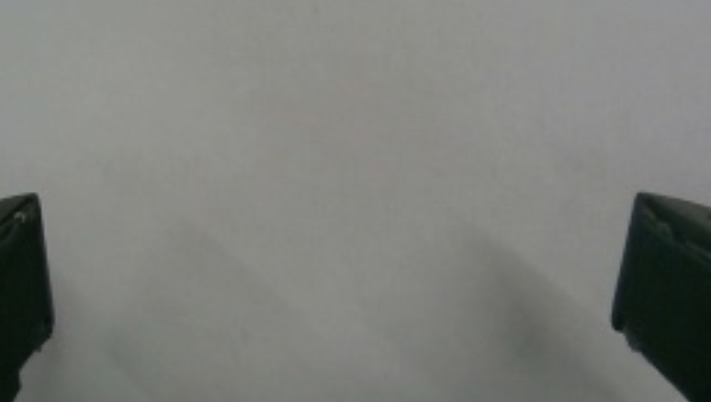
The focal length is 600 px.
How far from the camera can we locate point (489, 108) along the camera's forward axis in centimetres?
13.4

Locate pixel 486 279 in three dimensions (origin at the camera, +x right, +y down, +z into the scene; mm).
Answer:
(26, 16, 124)

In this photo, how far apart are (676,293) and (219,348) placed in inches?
2.94

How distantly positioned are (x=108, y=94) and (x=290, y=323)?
0.202 feet

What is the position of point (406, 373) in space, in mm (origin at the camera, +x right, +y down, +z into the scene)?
(9, 33, 117)

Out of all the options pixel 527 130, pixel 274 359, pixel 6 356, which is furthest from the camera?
pixel 527 130

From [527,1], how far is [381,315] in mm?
81

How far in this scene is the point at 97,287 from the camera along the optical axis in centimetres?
11.1

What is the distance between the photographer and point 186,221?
11.7 cm

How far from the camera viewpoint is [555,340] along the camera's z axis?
12.4cm

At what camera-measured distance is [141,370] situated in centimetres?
10.8

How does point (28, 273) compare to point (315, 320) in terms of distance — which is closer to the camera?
point (28, 273)

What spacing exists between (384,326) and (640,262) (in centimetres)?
4.8

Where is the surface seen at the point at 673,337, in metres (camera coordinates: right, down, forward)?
(0.041, 0.018, 0.084)

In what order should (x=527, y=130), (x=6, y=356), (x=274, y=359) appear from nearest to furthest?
(x=6, y=356)
(x=274, y=359)
(x=527, y=130)

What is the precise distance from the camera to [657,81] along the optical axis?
0.467 ft

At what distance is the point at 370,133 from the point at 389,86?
0.039ft

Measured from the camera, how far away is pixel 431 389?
0.383ft

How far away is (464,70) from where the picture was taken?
0.136m

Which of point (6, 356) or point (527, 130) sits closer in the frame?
point (6, 356)

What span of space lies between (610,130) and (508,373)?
0.057 m

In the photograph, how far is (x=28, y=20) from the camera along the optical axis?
0.124 m
